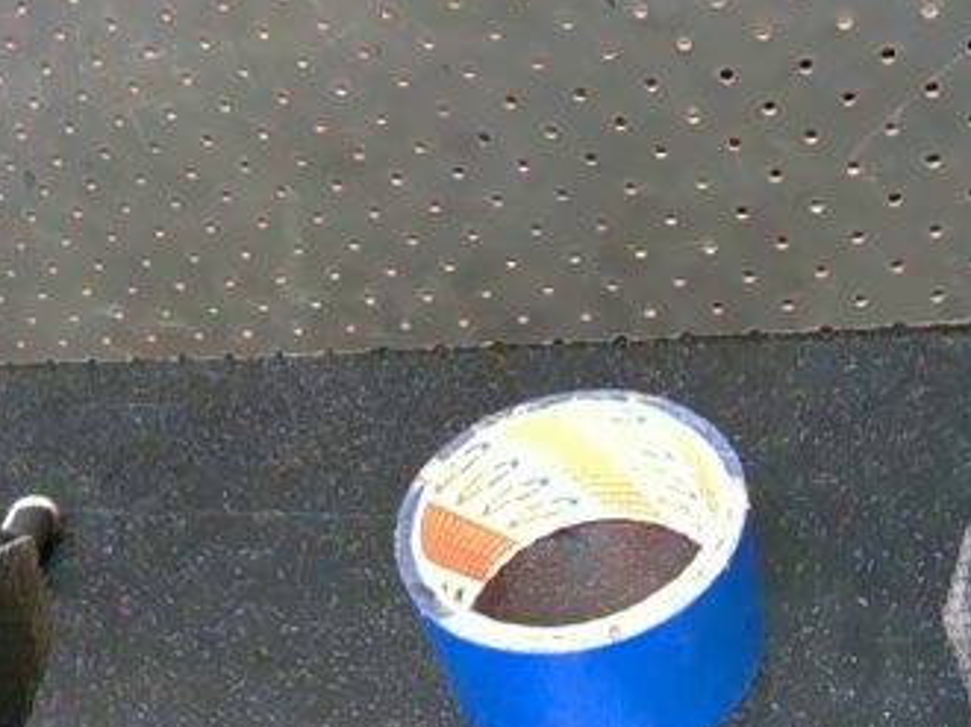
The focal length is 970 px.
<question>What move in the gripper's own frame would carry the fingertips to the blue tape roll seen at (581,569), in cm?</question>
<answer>Right by 2.1cm, down by 15.0cm, forward by 13.9cm.</answer>
